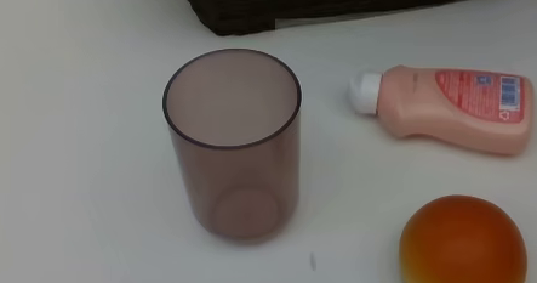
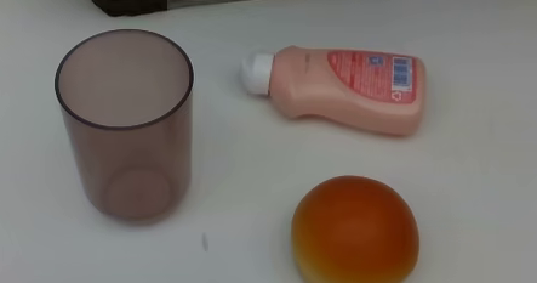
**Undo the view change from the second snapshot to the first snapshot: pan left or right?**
right

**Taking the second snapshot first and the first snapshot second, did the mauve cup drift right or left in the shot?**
right

